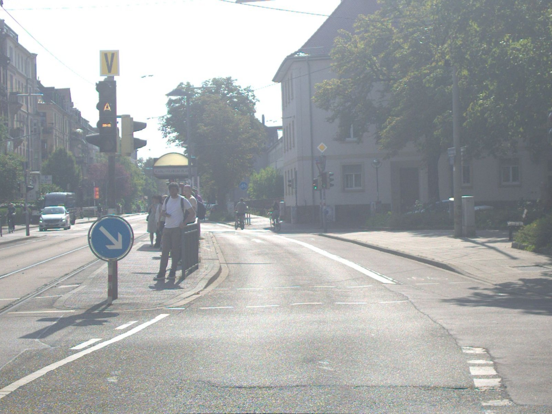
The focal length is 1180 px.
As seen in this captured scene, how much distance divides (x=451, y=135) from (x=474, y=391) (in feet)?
117

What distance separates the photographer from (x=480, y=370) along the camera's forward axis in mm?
10492

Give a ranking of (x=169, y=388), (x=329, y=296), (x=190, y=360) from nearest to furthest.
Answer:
1. (x=169, y=388)
2. (x=190, y=360)
3. (x=329, y=296)

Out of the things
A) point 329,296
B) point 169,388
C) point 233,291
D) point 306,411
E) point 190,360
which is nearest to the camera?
point 306,411

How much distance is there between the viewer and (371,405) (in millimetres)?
8889

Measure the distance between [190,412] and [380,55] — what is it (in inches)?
2216

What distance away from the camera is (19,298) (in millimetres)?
18759

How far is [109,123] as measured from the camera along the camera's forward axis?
17461mm

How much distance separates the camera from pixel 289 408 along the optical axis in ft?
28.6

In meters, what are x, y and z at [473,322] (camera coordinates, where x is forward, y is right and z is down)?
(14.54, 2.43, 1.40)

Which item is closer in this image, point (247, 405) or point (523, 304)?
point (247, 405)

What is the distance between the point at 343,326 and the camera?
554 inches

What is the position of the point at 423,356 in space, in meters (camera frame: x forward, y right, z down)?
(11.43, 1.42, 1.43)

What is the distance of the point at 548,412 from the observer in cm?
856

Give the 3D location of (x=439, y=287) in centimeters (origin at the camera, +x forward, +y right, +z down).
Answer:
(2120, 292, 144)

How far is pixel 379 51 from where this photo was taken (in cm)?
6330

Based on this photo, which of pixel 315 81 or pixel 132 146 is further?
pixel 315 81

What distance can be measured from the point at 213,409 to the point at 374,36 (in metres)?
55.3

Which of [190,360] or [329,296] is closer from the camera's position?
[190,360]

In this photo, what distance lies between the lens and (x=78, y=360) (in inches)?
446

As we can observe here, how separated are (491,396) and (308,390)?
1.46m

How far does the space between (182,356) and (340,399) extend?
9.14 feet

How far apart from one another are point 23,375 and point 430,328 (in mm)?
5407
